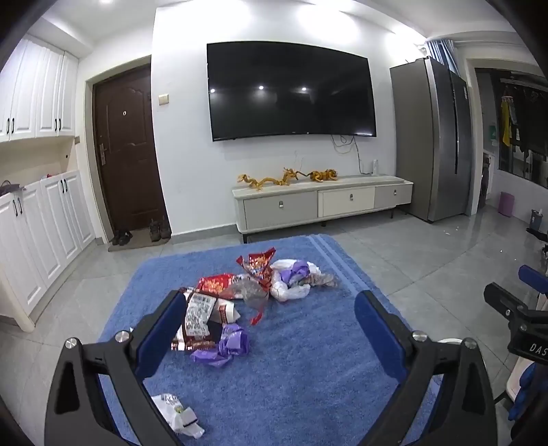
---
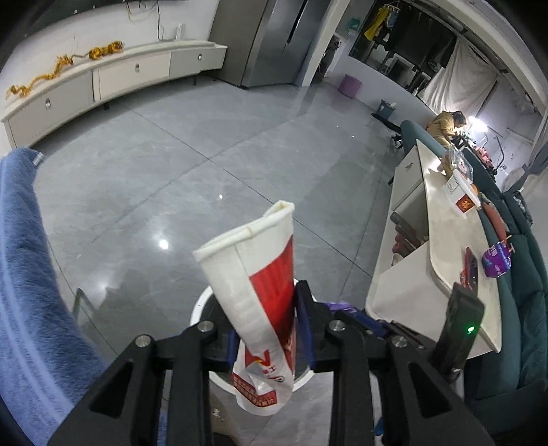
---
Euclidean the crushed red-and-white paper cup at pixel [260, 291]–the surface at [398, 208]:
0.99 metres.
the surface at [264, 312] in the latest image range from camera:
0.08 metres.
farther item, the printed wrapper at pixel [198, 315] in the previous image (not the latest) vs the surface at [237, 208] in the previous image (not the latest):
The surface at [237, 208] in the previous image (not the latest).
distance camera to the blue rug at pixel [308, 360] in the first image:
0.27 metres.
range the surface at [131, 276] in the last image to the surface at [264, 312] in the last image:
0.63 metres.
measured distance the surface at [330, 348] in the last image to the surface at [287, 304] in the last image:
0.03 metres.
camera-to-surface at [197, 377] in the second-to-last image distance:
0.24 metres.
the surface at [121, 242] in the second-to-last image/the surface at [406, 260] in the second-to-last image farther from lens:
The surface at [121, 242] in the second-to-last image.
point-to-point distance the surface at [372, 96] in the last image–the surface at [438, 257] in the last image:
3.54 metres.
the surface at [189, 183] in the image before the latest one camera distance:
1.61 metres.
